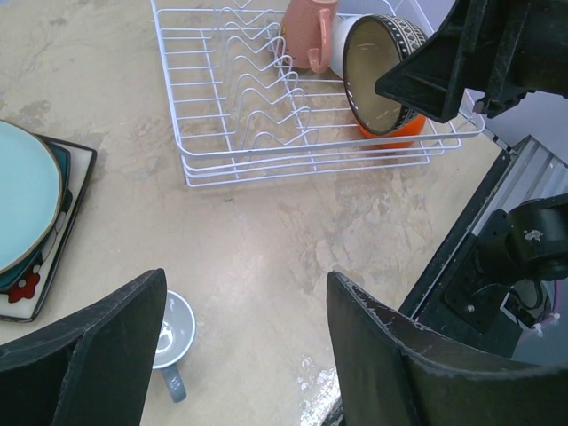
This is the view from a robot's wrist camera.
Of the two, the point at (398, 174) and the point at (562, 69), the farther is the point at (398, 174).
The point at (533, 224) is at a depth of 444 mm.
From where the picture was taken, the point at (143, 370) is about 117 mm away.
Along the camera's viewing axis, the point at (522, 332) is 525 mm out.
